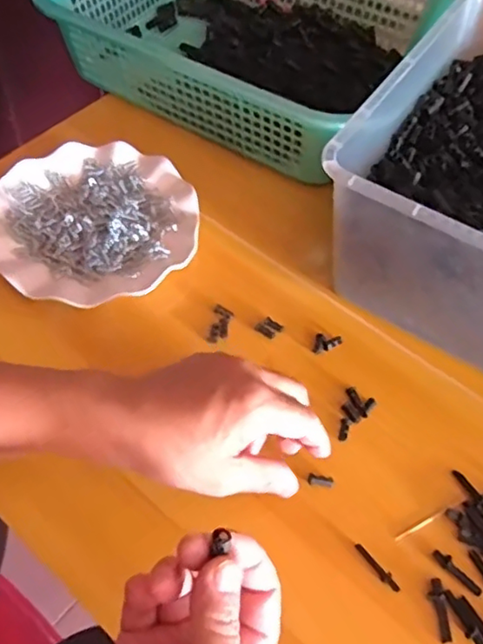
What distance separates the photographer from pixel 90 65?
2.034 ft

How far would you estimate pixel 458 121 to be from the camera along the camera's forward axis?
1.713 feet

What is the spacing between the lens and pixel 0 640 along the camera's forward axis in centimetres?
54.3

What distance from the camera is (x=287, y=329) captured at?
0.49 m

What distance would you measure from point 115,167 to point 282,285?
0.646 feet

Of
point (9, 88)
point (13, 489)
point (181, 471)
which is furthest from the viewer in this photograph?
point (9, 88)

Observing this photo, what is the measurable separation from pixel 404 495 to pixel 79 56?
515mm

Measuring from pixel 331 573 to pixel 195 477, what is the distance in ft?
0.40

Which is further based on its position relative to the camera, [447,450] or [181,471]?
[447,450]

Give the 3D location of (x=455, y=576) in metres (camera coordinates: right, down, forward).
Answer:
(0.135, 0.161, 0.395)

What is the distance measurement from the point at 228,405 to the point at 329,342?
0.17 m

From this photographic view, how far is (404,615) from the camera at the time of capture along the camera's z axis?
0.38 m

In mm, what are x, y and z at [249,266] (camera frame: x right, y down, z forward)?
(7, -48, 523)

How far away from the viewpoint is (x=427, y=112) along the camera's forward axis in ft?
1.71

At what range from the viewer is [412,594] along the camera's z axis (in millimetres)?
388

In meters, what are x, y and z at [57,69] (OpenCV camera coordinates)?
(-0.287, -0.395, 0.921)

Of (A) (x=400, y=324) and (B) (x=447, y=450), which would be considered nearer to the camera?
(B) (x=447, y=450)

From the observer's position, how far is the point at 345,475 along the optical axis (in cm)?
42.7

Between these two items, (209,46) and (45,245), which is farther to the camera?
(209,46)

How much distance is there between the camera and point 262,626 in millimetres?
300

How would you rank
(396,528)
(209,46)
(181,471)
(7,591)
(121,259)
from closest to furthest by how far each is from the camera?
(181,471)
(396,528)
(121,259)
(7,591)
(209,46)

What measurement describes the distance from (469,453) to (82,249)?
1.119ft

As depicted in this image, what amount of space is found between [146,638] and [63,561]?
17.5 centimetres
